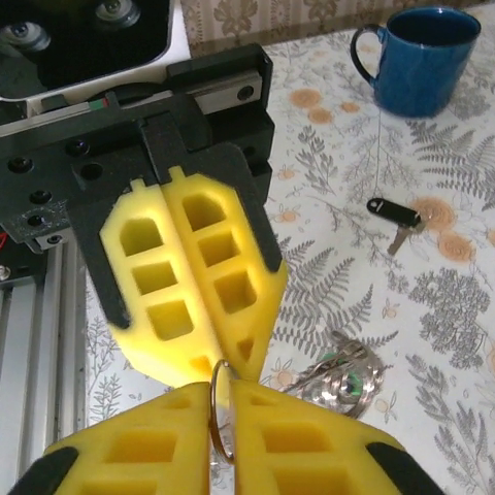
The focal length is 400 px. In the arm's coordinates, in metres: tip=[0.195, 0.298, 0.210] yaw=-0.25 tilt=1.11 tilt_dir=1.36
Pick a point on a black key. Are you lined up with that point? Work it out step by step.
Black key: pixel (395, 215)
Spot straight below the gripper: below the picture
Offset right in the picture ≈ 0.151 m
Offset up in the picture ≈ 0.218 m
Picture right, in the arm's axes = (cos(yaw), sin(yaw)) = (cos(-0.25), sin(-0.25)) = (0.969, -0.247)
Picture up, in the arm's axes = (-sin(yaw), cos(yaw)) = (0.247, 0.969)
Move = offset right × picture right + offset up × picture up = 0.151 × (0.969, -0.247) + 0.218 × (0.247, 0.969) = (0.200, 0.174) m
Goal = tip + move = (0.195, 0.298) + (0.200, 0.174) = (0.395, 0.472) m
Length of the move = √(0.200² + 0.174²) = 0.265 m
Lined up (within 0.02 m)? 0.265 ≥ 0.02, so no
